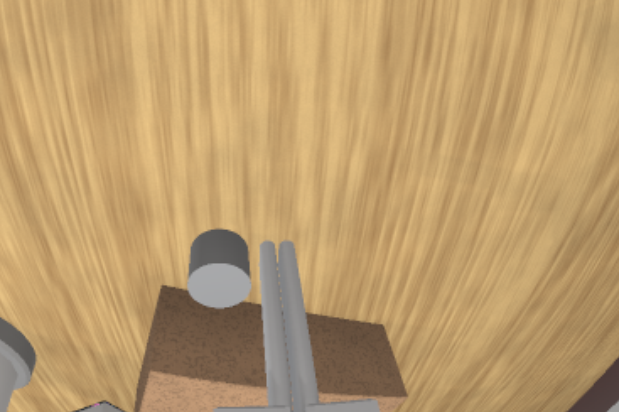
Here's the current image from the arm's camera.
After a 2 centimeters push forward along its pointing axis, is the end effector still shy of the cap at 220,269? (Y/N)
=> Y
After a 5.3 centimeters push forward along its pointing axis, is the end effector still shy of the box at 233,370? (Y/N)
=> N
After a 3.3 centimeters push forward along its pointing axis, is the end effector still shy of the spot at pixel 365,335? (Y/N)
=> Y
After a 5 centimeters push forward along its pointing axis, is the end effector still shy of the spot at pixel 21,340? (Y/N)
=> Y
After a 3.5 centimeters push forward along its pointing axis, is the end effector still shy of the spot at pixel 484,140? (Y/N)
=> Y
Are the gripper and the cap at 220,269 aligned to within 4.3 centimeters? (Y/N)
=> N
